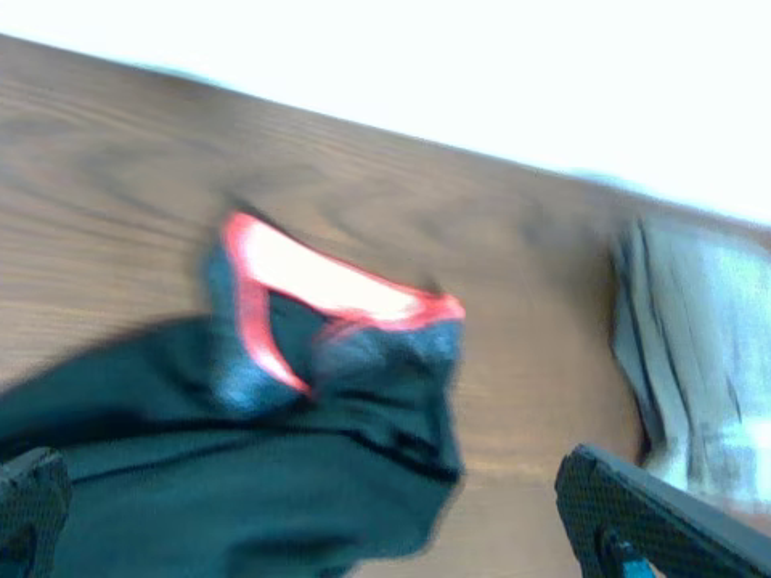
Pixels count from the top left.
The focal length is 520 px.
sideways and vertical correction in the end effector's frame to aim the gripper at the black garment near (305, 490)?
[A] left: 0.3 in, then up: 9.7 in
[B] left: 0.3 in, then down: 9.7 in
[B] left: 0.3 in, then down: 9.7 in
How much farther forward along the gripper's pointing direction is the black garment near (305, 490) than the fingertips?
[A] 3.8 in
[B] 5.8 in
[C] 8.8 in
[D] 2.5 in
[C] 8.8 in
